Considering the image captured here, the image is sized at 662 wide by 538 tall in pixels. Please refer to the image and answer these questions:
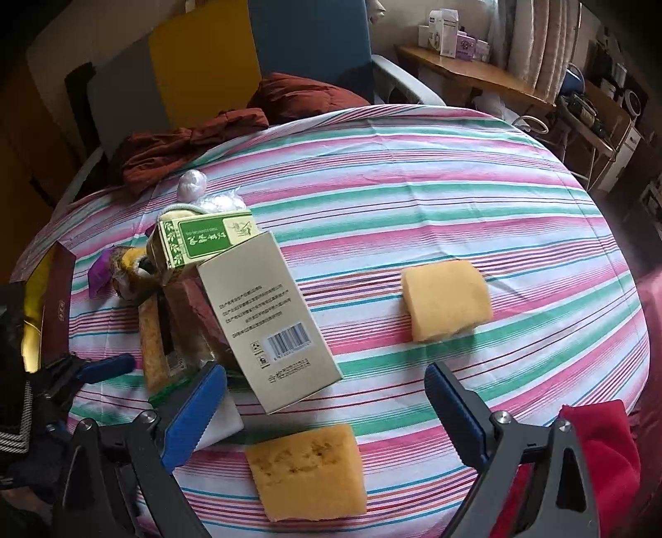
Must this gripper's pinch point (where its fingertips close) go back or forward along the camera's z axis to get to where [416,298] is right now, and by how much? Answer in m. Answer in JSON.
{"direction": "forward", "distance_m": 0.040}

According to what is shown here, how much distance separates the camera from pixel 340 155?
30.3cm

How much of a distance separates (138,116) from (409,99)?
947 mm

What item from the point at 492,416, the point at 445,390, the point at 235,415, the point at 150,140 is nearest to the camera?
the point at 492,416

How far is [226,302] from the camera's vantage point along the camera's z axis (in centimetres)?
13.8

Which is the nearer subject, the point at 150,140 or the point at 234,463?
the point at 234,463

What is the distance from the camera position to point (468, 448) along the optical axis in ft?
0.208

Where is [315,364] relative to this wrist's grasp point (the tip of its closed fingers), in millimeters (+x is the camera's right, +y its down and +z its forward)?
(-6, 5, 8)

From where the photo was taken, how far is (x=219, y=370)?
0.108m

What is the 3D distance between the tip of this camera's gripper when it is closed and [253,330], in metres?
0.044

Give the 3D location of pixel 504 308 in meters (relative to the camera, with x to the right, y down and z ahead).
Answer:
(0.165, 0.017, 0.192)

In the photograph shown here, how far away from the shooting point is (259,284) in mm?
141

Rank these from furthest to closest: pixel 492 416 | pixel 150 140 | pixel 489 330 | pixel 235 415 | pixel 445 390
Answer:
pixel 150 140
pixel 489 330
pixel 235 415
pixel 445 390
pixel 492 416

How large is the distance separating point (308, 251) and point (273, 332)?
0.382 feet

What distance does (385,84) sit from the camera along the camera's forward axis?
2.593ft

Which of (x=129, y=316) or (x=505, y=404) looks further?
(x=129, y=316)

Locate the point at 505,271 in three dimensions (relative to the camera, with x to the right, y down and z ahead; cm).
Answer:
(18.2, -1.8, 20.9)

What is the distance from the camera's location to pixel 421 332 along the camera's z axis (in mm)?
159

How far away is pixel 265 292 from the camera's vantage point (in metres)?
0.140

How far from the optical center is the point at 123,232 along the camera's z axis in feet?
0.930

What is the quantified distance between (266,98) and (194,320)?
1.848 ft

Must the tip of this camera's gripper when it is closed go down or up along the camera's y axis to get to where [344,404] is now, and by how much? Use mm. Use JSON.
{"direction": "down", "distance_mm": 48}

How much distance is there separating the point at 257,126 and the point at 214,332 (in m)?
0.331

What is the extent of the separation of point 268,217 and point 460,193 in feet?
0.743

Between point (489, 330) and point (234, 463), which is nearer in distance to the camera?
point (234, 463)

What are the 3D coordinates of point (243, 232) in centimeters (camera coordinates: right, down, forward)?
(-5.5, -3.8, 16.2)

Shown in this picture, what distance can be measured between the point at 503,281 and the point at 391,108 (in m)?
0.316
